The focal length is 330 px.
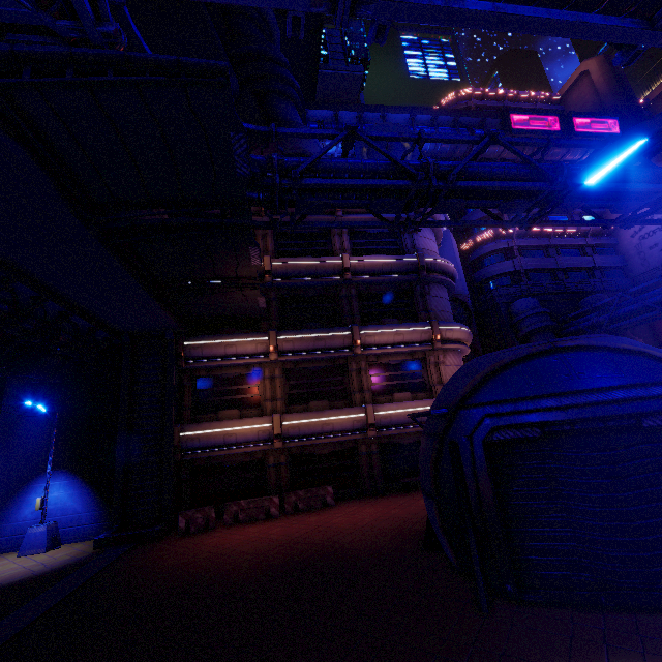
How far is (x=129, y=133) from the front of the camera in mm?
7098

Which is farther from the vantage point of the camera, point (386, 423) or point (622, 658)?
point (386, 423)

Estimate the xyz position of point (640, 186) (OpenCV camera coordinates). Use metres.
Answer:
(11.26, -5.24, 12.03)

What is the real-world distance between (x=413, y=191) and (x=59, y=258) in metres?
11.2

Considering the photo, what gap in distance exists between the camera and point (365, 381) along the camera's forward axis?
19.6 metres

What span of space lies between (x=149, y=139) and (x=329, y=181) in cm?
487

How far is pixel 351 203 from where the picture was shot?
11.3 m

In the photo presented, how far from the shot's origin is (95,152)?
739 cm

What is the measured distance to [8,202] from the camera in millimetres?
7648

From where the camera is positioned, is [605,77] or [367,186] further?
[605,77]

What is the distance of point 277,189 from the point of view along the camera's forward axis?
9977 millimetres

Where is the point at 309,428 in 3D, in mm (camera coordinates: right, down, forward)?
(-1124, 5182, 17547)

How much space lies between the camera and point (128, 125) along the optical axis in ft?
22.7

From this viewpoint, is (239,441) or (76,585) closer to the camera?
(76,585)

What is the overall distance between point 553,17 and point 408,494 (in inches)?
695

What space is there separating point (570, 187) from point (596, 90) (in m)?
47.2

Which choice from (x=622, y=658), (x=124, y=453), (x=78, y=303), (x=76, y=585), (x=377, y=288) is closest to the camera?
(x=622, y=658)

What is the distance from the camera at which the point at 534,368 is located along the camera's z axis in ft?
24.3

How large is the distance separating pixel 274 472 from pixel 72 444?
9.76 m

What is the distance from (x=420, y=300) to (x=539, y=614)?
684 inches

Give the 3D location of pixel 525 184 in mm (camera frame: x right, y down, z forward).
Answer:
(6622, -4971, 11242)

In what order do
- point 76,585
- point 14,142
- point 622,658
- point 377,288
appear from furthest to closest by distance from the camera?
point 377,288, point 76,585, point 14,142, point 622,658

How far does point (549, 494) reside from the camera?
6.68 m
